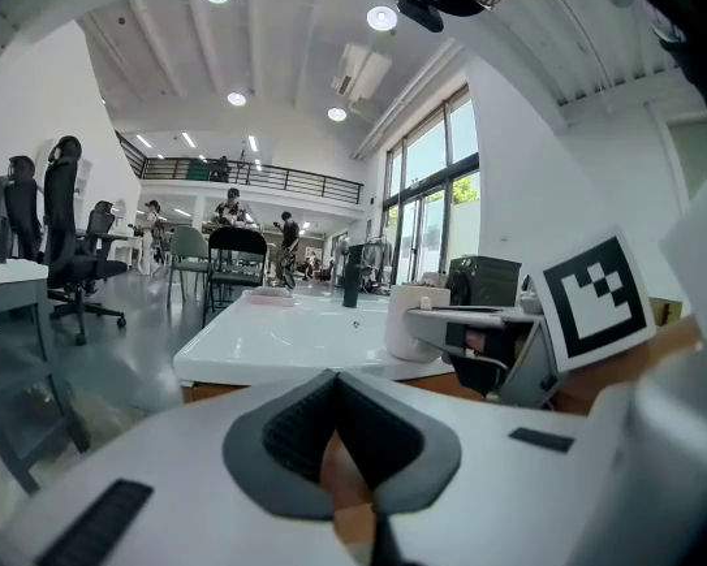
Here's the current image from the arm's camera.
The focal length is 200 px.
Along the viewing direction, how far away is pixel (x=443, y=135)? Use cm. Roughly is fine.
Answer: About 337 cm.
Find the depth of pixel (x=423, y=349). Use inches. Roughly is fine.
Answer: That's 9 in.
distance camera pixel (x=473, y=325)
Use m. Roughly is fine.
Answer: Close to 0.15 m.
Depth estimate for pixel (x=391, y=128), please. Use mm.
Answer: Somewhere near 4545 mm.
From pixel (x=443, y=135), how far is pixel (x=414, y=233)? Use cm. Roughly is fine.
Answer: It's about 219 cm.
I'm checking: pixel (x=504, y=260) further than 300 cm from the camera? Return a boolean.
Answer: False
